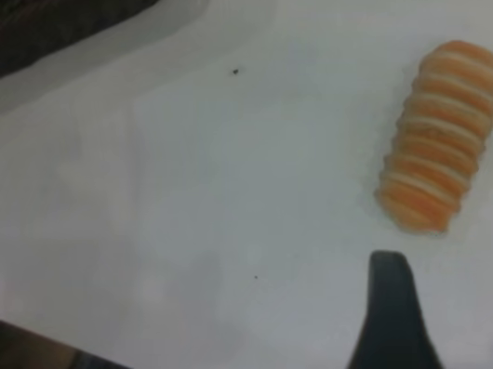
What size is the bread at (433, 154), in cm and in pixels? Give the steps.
Real size ≈ 14.7 cm
Edge pixels: (407, 230), (473, 45)
Apparent size = √((473 − 407)² + (230 − 45)²) = 196 px
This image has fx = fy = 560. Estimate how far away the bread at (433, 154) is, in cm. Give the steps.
Depth = focal length × real size ÷ apparent size = 560 × 14.7 ÷ 196 = 42.0 cm
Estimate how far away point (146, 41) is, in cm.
50.9
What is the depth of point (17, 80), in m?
0.51
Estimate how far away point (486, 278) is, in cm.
39.7
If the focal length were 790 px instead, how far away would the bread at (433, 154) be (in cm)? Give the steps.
Depth = focal length × real size ÷ apparent size = 790 × 14.7 ÷ 196 = 59.2 cm
